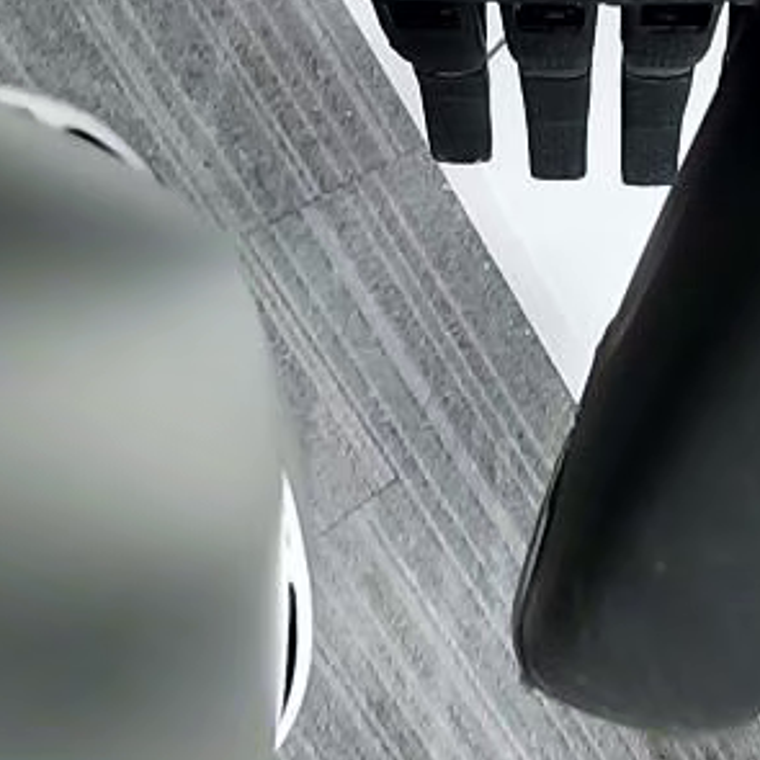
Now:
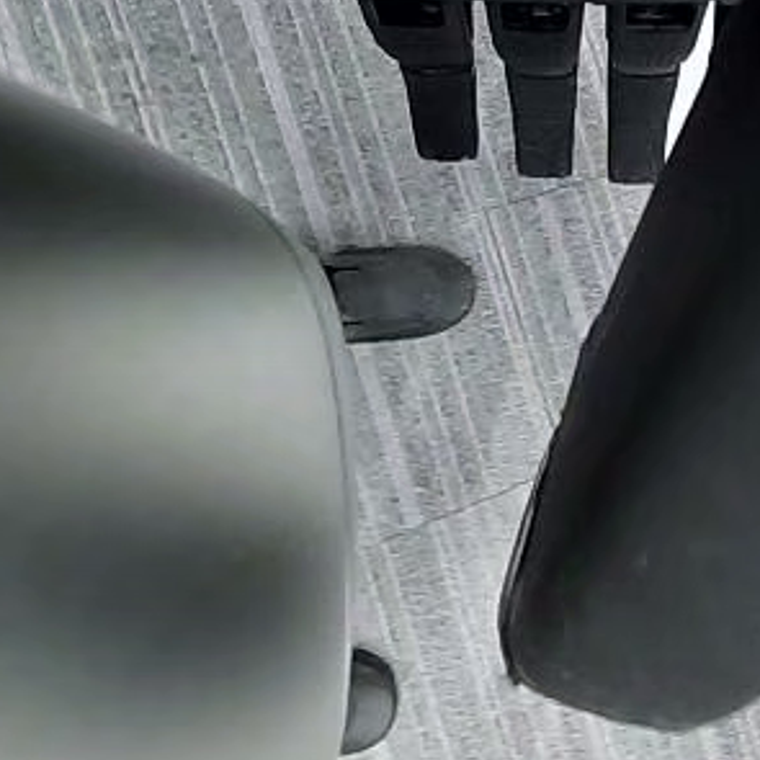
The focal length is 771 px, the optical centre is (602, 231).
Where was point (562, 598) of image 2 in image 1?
on the gripper
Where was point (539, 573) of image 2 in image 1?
on the gripper
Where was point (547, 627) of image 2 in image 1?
on the gripper
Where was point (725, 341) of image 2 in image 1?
on the gripper
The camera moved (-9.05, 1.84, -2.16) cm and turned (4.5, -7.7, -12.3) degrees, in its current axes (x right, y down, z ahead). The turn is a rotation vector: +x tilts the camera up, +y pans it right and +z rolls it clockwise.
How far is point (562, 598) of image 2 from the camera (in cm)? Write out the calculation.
Match in image 1: it moves with the camera, so can't triangulate
Depth by eye ~ 6.3 cm
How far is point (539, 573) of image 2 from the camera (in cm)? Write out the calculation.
Match in image 1: it moves with the camera, so can't triangulate
Depth by eye ~ 6.5 cm
